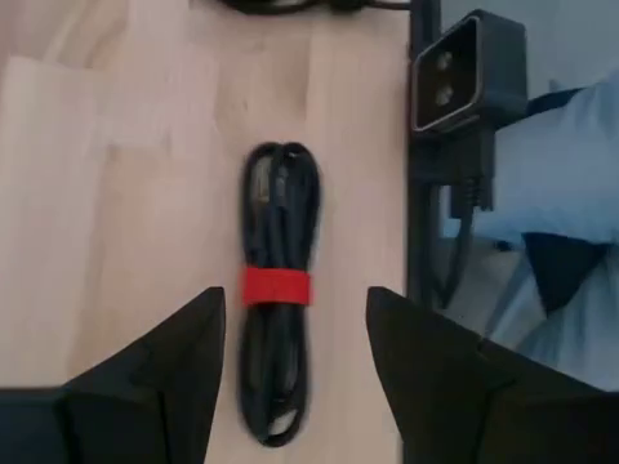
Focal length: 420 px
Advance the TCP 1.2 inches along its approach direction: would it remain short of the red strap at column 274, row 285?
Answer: Yes
